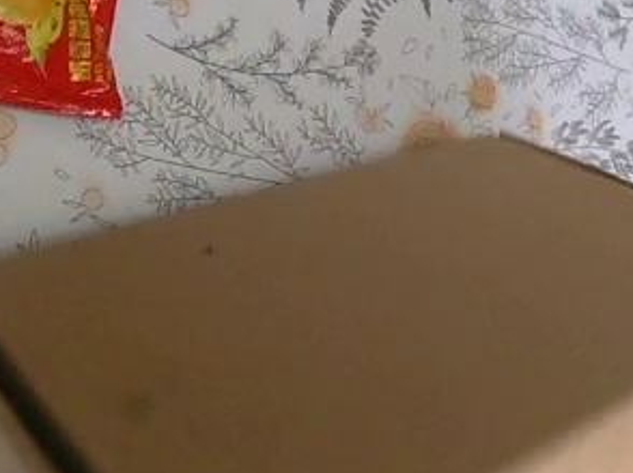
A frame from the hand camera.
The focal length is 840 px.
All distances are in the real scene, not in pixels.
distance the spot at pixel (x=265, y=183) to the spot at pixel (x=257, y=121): 3 cm
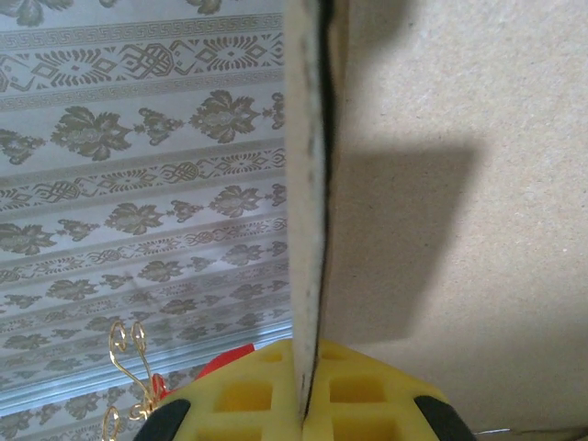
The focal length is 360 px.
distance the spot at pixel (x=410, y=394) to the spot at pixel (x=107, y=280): 60 cm
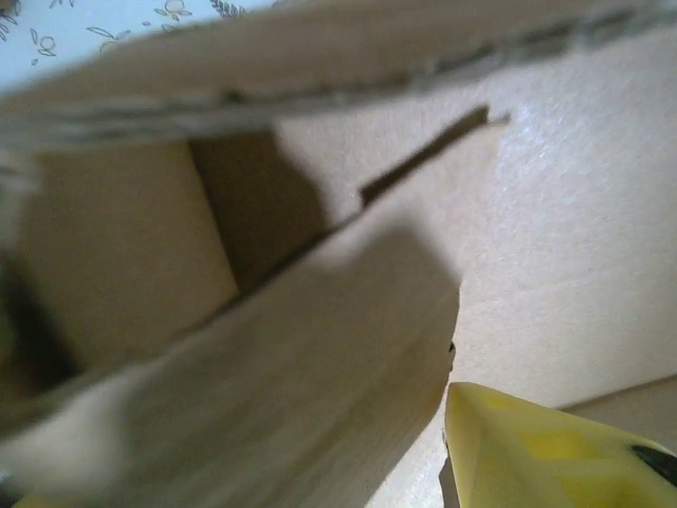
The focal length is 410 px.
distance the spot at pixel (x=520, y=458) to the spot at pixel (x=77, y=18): 23 cm
